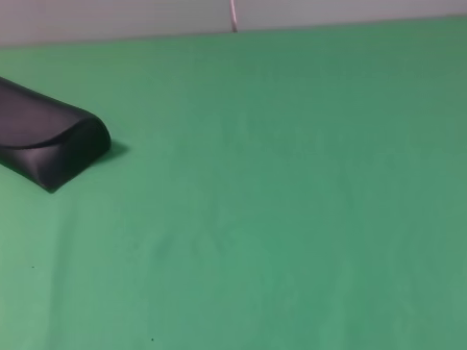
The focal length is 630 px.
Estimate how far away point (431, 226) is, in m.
0.460
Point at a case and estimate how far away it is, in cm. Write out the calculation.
Position in the image: (17, 127)
Endpoints: (7, 165), (38, 93)
Span in pixels = sqrt((38 - 7)^2 + (165 - 93)^2) = 78 px
Real span ≈ 6.9 cm
Depth = focal length * real span / span in pixels = 630 * 6.9 / 78 = 55.7 cm
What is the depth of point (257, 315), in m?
0.426
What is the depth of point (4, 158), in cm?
54.4
